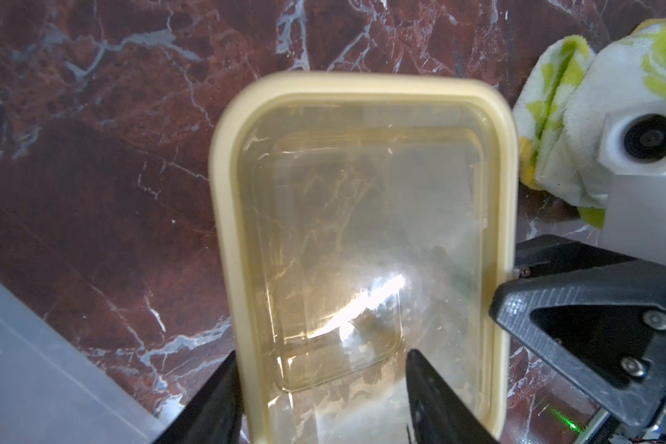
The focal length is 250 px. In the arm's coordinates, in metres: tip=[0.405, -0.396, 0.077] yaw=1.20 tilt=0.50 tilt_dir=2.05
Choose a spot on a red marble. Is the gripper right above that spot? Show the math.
Red marble: at (105, 82)
Spot straight below the gripper: (294, 300)
Error right in the image ≈ -0.083 m
Error up in the image ≈ 0.106 m
Image right, in the arm's axes = (cos(yaw), sin(yaw)) = (cos(1.20), sin(1.20)) = (0.362, 0.932)
Image up, in the arm's axes = (-sin(yaw), cos(yaw)) = (-0.932, 0.362)
Move = error right · image right + error up · image up = -0.083 · (0.362, 0.932) + 0.106 · (-0.932, 0.362) = (-0.129, -0.039) m
Goal = tip + move = (0.405, -0.396) + (-0.129, -0.039) = (0.276, -0.435) m
Length of the move = √((-0.129)² + (-0.039)²) = 0.135 m
Lined up (within 0.02 m)? 0.135 ≥ 0.02, so no
